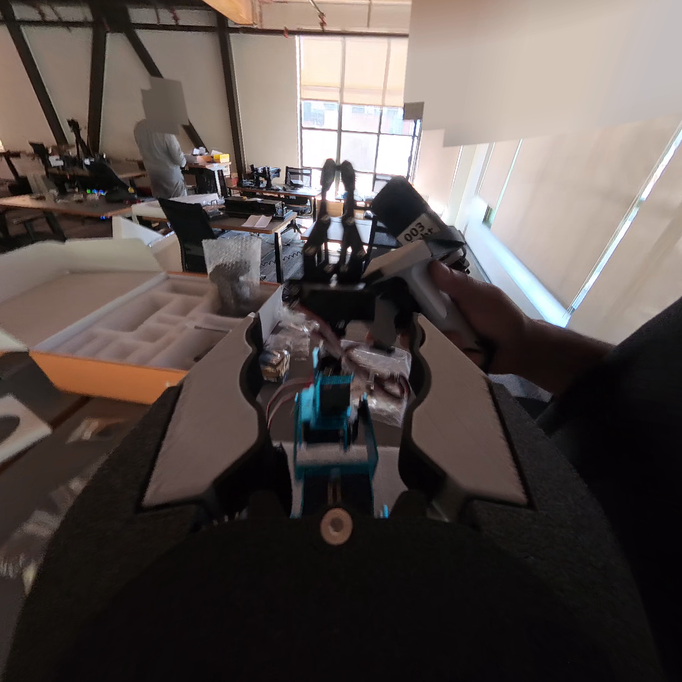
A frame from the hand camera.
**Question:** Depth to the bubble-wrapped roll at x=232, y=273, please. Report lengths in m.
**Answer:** 0.64

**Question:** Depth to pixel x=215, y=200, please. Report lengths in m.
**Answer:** 2.96

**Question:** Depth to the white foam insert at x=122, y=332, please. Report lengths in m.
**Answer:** 0.52

